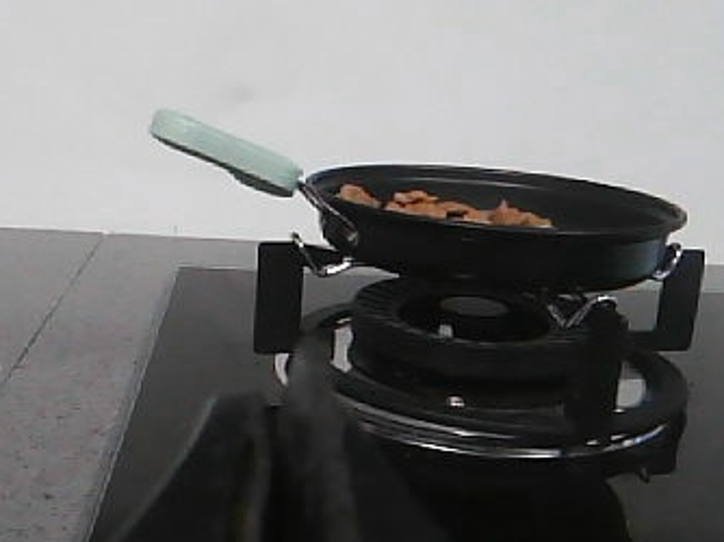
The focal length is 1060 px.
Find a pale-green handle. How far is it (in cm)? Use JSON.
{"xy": [224, 150], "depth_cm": 40.5}
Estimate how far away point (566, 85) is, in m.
0.731
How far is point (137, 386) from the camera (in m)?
0.472
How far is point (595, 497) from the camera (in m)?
0.383
